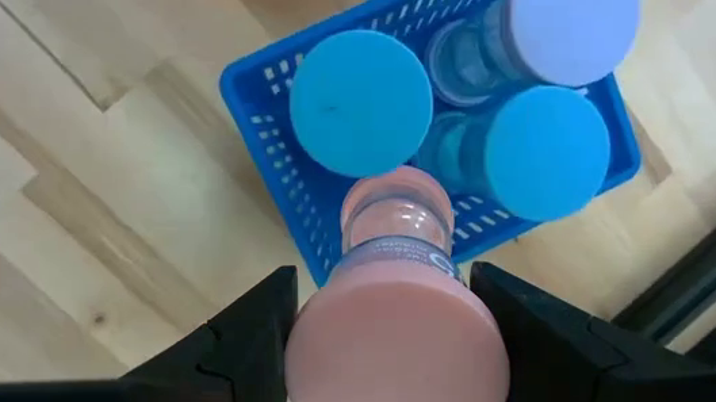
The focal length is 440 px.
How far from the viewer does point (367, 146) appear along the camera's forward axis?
0.137 m

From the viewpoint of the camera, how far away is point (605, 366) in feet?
0.198

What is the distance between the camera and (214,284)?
0.237m

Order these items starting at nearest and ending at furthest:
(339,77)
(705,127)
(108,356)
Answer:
(339,77) → (108,356) → (705,127)

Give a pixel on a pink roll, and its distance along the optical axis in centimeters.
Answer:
[397, 345], 7.7 centimeters

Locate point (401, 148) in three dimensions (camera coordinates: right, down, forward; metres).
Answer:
(0.013, -0.016, 0.137)

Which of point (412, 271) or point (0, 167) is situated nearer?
point (412, 271)

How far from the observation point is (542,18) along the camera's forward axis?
13.8 centimetres

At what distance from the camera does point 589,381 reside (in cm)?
6.1

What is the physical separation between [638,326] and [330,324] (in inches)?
9.92

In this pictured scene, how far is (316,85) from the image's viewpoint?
0.132 meters

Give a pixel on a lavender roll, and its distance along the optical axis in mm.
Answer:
[574, 22], 139 mm

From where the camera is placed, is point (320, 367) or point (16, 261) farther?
point (16, 261)

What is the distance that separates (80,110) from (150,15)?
5.9cm

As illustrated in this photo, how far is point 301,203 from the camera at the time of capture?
19.9 centimetres

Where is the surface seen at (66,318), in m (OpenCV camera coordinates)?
(-0.155, 0.063, 0.228)

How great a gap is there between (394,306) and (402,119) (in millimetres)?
75

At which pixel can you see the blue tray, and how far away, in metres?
[275,176], 0.175 metres

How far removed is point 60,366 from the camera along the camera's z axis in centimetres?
23.1

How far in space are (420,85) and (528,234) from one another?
15.7 cm
